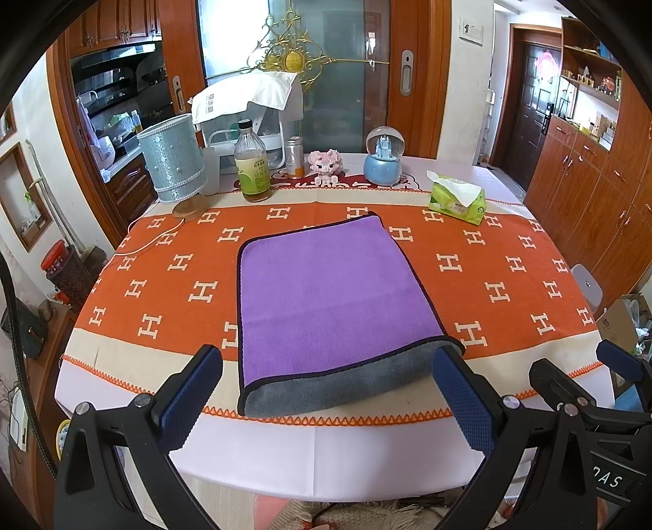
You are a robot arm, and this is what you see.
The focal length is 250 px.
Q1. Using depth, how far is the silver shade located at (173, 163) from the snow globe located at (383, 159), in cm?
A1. 49.3 centimetres

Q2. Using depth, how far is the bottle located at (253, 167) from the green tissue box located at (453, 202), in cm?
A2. 45.1 centimetres

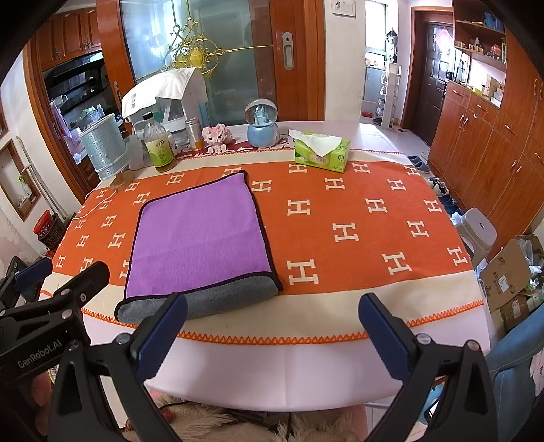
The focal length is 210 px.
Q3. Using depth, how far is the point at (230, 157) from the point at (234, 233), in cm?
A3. 30.7 centimetres

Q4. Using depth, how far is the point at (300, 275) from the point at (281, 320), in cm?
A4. 8.0 centimetres

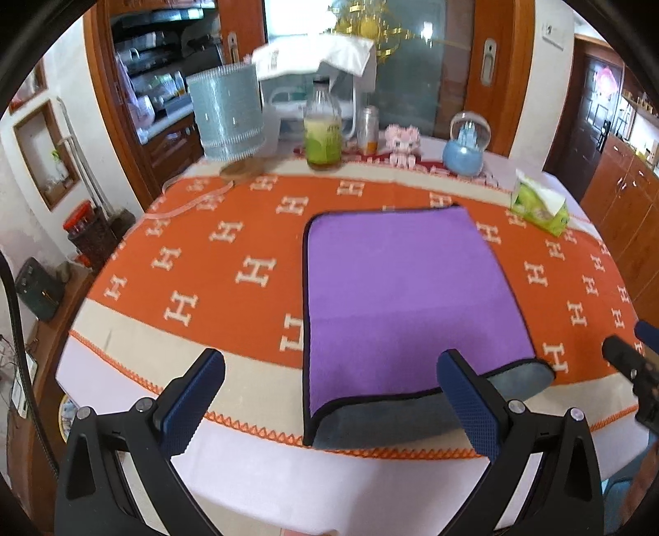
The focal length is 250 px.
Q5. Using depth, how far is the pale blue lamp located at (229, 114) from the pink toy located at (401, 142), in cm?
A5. 36.1 centimetres

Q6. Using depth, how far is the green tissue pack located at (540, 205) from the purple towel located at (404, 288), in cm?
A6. 36.6 centimetres

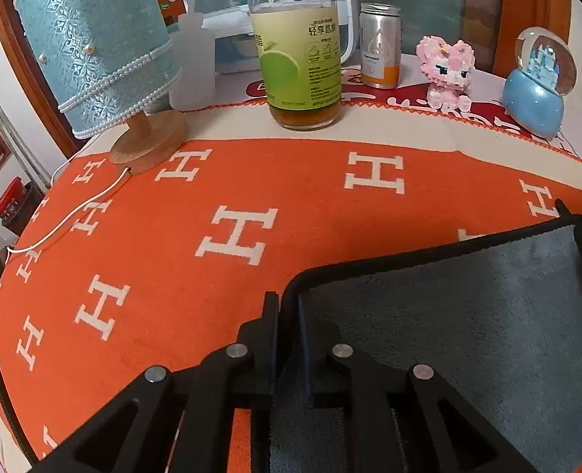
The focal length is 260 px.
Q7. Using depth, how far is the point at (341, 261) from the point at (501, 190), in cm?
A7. 16.3 centimetres

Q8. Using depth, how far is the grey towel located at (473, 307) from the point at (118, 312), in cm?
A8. 22.5 centimetres

